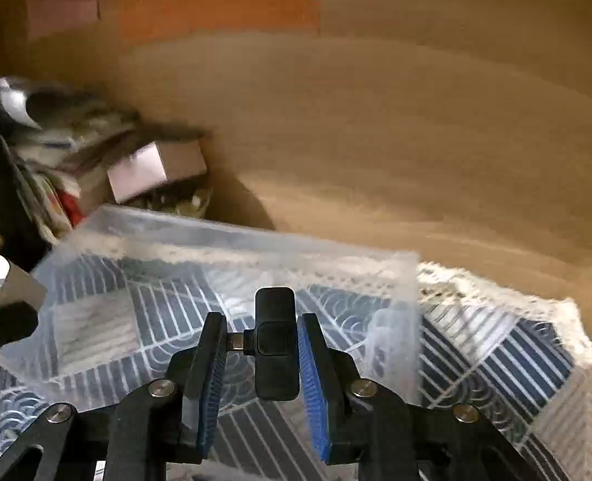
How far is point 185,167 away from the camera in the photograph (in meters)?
0.299

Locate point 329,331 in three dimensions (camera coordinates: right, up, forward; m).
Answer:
(0.026, -0.069, 0.252)

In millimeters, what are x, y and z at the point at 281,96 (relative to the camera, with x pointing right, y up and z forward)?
(-10, 123, 271)

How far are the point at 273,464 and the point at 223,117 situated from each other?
0.935 ft

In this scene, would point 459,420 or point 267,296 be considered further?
point 267,296

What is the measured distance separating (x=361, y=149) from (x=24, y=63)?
45.6 cm

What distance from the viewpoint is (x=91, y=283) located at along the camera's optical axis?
0.265m

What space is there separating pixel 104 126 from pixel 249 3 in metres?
0.180

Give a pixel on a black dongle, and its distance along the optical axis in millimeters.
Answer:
[276, 346], 123 millimeters

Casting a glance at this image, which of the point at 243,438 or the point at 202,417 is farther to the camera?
the point at 243,438

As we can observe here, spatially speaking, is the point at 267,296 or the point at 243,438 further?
the point at 243,438

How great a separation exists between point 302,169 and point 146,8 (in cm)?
22.1

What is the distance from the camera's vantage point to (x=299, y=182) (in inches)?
12.51

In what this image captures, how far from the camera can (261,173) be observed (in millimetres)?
324

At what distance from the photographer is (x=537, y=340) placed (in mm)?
218

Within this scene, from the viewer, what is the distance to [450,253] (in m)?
0.309

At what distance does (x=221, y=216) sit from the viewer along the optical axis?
36.8 cm

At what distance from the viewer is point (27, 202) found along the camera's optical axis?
0.894ft
